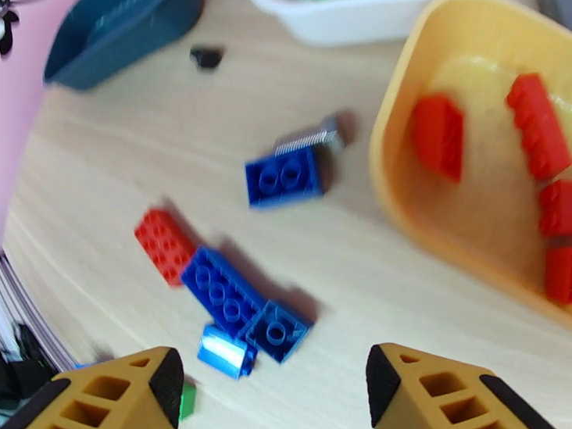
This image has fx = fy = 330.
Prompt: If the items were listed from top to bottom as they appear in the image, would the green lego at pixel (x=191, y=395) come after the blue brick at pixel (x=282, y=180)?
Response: Yes

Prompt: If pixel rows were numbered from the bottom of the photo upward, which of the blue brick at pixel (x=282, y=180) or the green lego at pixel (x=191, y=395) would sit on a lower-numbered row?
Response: The green lego

